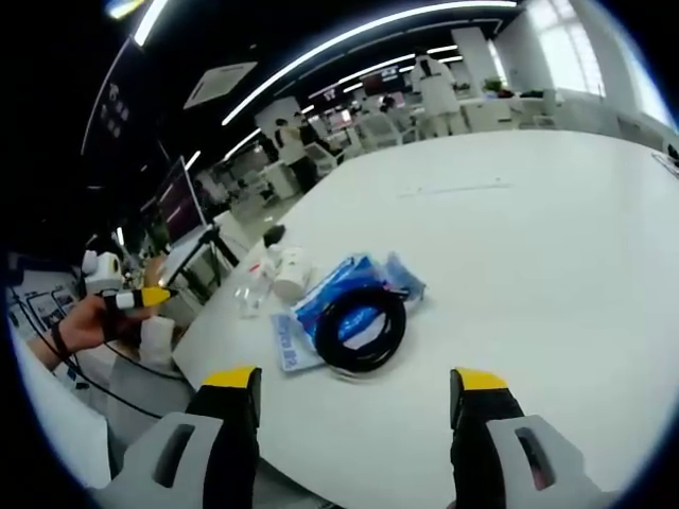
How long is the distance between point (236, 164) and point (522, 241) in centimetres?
555.0

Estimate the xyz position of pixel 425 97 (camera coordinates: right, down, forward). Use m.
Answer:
(0.887, -1.942, 1.953)

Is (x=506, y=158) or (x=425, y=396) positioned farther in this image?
(x=506, y=158)

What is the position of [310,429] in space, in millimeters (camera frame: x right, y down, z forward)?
(-42, 180, 194)

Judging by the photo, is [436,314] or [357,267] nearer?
[436,314]

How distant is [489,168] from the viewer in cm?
47.0

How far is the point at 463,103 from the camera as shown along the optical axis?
201.2 cm

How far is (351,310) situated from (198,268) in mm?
1938

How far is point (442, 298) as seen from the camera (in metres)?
0.261

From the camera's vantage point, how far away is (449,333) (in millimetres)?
222

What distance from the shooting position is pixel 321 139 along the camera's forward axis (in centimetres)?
246.1

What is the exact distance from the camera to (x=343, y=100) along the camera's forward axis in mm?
2771

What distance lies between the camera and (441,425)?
151 mm

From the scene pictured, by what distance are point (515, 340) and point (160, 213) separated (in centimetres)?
106.4

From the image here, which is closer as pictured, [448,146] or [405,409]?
[405,409]

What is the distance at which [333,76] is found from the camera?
3.649 metres

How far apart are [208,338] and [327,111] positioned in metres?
3.611

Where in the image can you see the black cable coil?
(359, 329)
